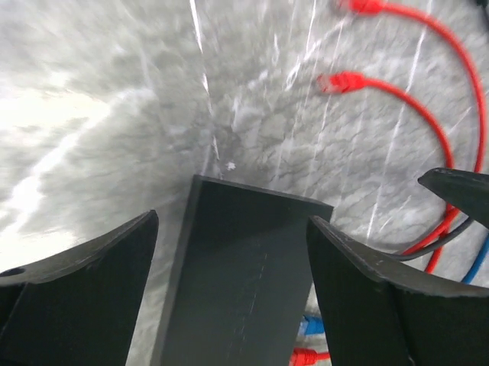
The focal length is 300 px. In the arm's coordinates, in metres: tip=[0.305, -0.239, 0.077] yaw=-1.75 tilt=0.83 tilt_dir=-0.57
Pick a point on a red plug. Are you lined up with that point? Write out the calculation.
Red plug: pixel (347, 81)
Spot straight below the gripper: (212, 207)
Error right in the picture ≈ 0.112 m
Error up in the picture ≈ 0.086 m
Picture right, in the arm's axes = (cos(yaw), sin(yaw)) = (cos(-1.75), sin(-1.75)) = (-0.178, -0.984)
Picture up, in the arm's axes = (-sin(yaw), cos(yaw)) = (0.984, -0.178)
Move = error right * picture right + error up * picture up = 0.112 * (-0.178, -0.984) + 0.086 * (0.984, -0.178) = (0.065, -0.126) m
New position = tip + move = (0.305, -0.239) + (0.065, -0.126) = (0.370, -0.365) m
Distance to move = sqrt(0.065^2 + (-0.126)^2) = 0.142 m
Lined up (within 0.02 m)? 0.142 >= 0.02, so no
